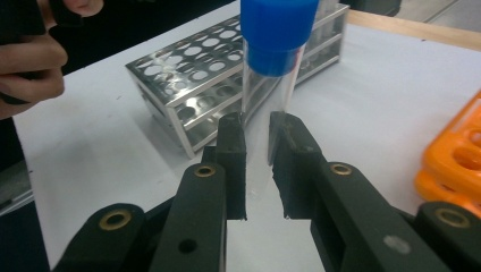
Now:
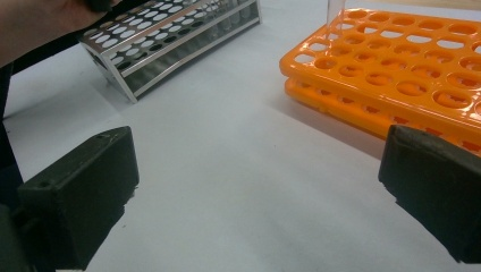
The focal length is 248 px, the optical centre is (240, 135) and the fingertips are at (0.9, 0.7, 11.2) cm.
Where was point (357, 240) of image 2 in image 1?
out of view
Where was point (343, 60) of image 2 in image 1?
out of view
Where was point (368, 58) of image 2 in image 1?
out of view
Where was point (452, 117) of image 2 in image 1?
out of view
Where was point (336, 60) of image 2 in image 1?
out of view
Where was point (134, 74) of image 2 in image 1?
[196, 126]
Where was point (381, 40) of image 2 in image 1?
out of view
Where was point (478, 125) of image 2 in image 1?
out of view
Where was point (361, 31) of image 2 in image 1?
out of view
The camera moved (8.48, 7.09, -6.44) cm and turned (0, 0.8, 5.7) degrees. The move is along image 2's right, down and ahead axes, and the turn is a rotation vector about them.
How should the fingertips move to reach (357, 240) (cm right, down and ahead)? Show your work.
Match in image 1: out of view, so can't triangulate
Estimated depth ≈ 15.5 cm
Right of the camera ≈ 7.5 cm
Down from the camera ≈ 6.7 cm
From the fingertips = (right, down, depth) − fingertips = (7.5, 6.7, 15.5) − (0.9, 0.7, 11.2) = (6.6, 6.0, 4.3) cm
Between the fingers? no
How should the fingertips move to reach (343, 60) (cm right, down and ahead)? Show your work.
Match in image 1: out of view, so can't triangulate
Estimated depth ≈ 20.6 cm
Right of the camera = (x − centre x) × depth / focal length = (343 − 240) × 20.6 / 248 = 8.6 cm
Down from the camera = (y − centre y) × depth / focal length = (60 − 135) × 20.6 / 248 = -6.2 cm
From the fingertips = (right, down, depth) − fingertips = (8.6, -6.2, 20.6) − (0.9, 0.7, 11.2) = (7.7, -6.9, 9.4) cm
Between the fingers? no
